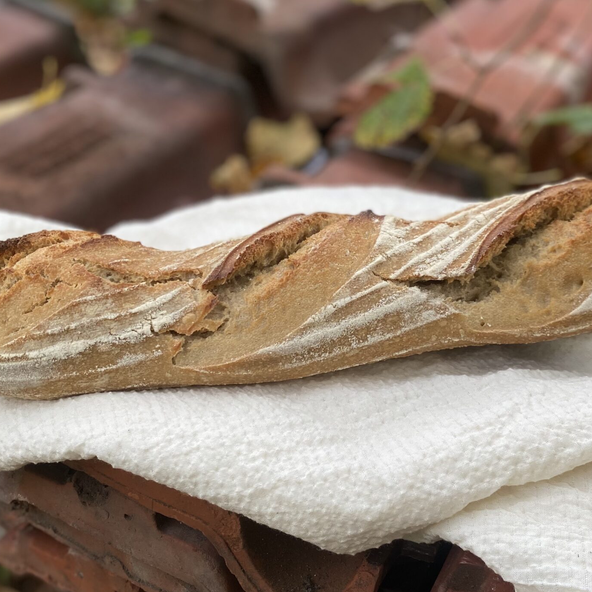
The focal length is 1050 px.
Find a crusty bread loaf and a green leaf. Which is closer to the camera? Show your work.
Crusty bread loaf: at (323, 292), depth ≈ 41.9 cm
Green leaf: at (397, 108), depth ≈ 60.5 cm
Depths: 41.9 < 60.5
Closer: crusty bread loaf
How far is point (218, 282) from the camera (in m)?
0.425
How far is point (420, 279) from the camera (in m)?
0.423
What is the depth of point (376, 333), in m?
0.419
